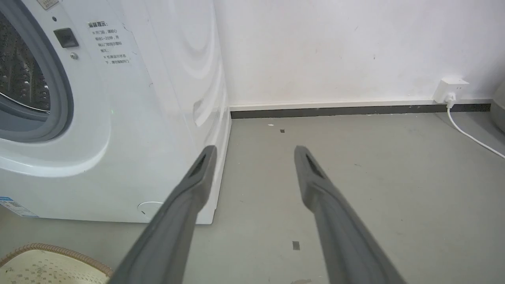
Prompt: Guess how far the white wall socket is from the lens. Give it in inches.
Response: 28.5 inches

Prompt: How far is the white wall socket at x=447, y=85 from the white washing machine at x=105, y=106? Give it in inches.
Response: 43.0 inches

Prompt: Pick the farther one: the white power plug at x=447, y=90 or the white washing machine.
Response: the white power plug

